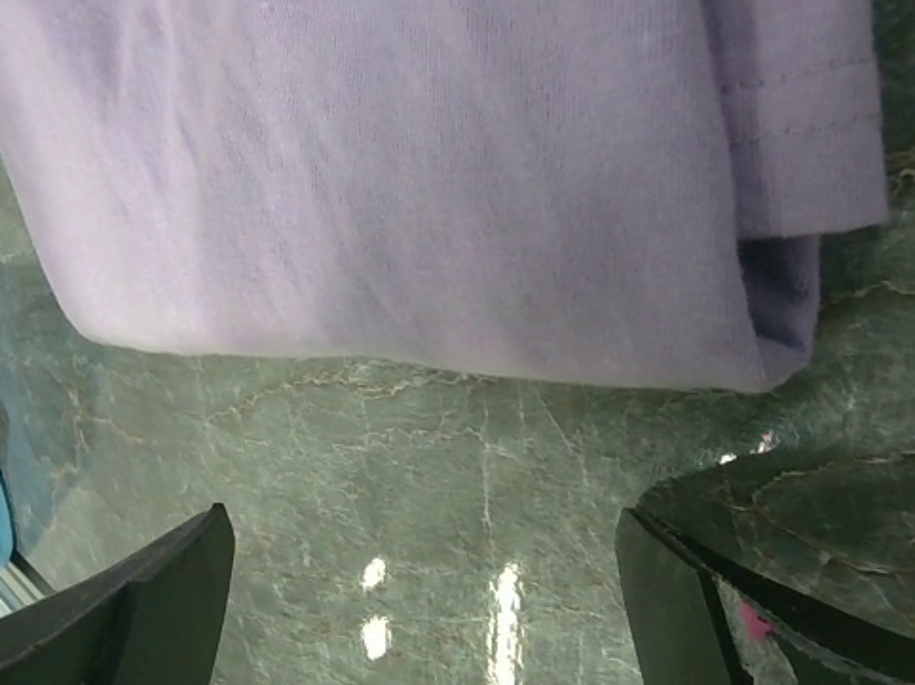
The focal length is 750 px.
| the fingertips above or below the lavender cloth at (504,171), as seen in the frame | below |
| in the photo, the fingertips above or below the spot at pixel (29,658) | above |
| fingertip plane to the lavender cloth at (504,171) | 0.014 meters |
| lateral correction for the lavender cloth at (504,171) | right |
